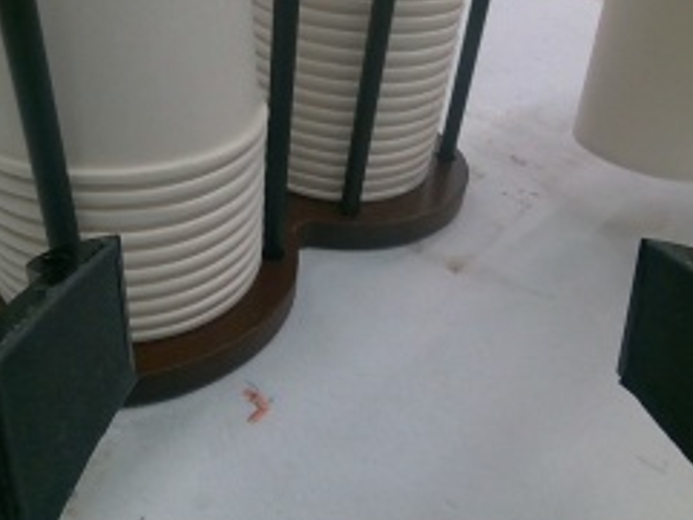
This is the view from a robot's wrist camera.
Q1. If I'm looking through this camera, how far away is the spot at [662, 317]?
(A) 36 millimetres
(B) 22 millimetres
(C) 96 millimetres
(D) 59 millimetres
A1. C

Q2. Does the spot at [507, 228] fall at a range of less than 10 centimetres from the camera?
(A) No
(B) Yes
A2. A

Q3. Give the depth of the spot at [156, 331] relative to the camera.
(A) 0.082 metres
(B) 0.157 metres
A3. B

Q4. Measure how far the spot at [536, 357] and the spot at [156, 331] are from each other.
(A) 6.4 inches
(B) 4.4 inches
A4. B

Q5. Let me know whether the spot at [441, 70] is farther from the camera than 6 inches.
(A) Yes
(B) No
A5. A

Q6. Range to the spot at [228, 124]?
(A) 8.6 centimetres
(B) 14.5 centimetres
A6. B

